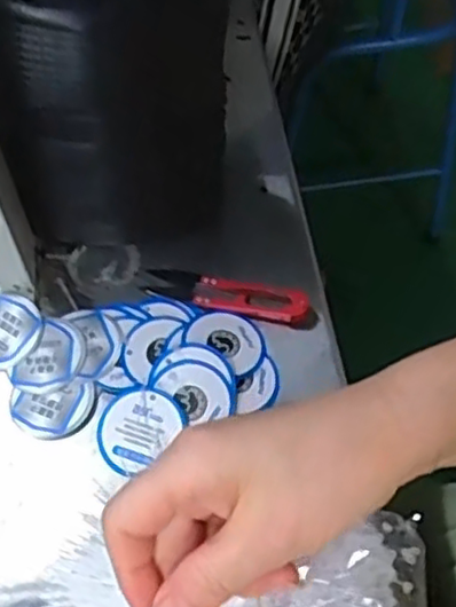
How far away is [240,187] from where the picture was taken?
51.9 cm

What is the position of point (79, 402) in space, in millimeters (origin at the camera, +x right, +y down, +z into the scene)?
(-85, 57, 434)

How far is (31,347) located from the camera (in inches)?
17.80

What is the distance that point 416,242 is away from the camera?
1483 millimetres

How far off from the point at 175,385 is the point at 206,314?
54mm

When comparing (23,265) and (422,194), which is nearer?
(23,265)

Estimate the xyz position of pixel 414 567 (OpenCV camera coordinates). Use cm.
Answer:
(8.8, 12.6, 36.3)

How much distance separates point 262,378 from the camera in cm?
44.0

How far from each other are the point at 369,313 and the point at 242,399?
3.855 ft

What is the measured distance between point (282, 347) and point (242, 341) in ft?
0.08

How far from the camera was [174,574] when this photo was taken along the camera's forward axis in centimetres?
28.1

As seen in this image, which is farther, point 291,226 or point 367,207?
point 367,207

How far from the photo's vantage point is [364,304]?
61.57 inches

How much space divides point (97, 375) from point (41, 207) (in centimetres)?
11.3

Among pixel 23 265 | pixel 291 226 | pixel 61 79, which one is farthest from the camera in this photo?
pixel 291 226

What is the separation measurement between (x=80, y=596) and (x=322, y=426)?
0.17 metres

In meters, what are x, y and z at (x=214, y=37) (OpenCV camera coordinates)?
(-0.007, -0.140, 0.397)

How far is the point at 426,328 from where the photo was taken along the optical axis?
5.208 feet

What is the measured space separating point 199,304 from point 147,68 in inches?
5.66

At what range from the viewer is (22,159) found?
0.44 metres

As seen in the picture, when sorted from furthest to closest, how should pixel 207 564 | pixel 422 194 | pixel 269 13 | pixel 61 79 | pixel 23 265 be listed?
pixel 422 194
pixel 269 13
pixel 23 265
pixel 61 79
pixel 207 564

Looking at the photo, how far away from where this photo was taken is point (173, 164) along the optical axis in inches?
18.00

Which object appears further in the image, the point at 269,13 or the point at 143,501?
the point at 269,13
